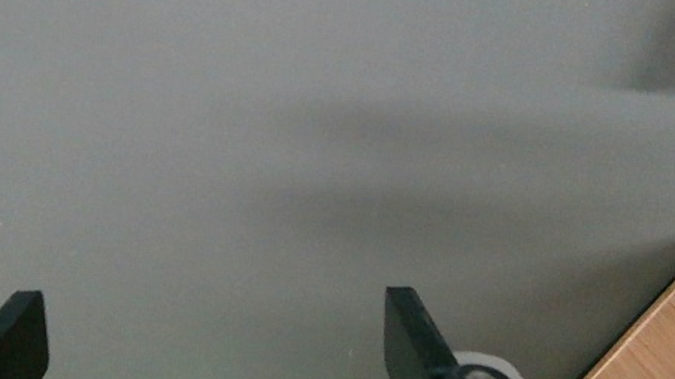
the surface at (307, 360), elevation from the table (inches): 0.0
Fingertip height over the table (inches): 14.8
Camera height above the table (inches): 20.4
